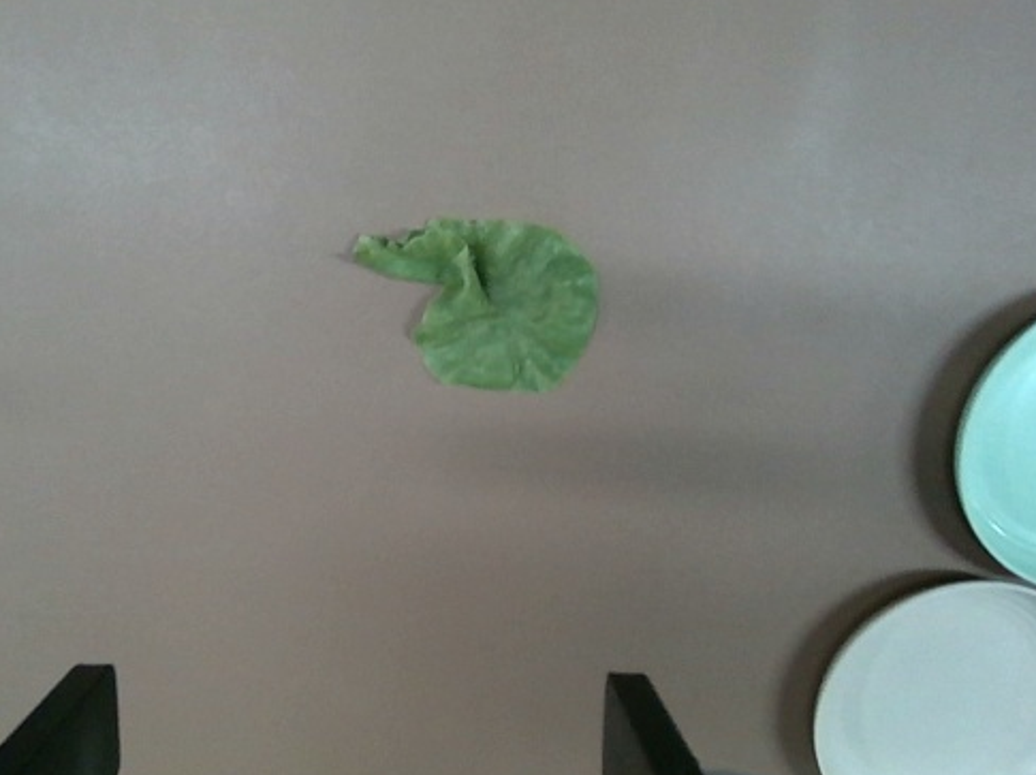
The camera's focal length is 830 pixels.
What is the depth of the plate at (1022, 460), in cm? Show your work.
Real span ≈ 15.8 cm
Edges: (1023, 334), (1023, 577)
Span in the image = 577 - 334 = 243 px
Depth = focal length · real span / span in the image = 830 · 15.8 / 243 = 54.0 cm
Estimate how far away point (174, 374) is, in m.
0.51
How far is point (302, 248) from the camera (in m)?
0.50
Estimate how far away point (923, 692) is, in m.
0.56
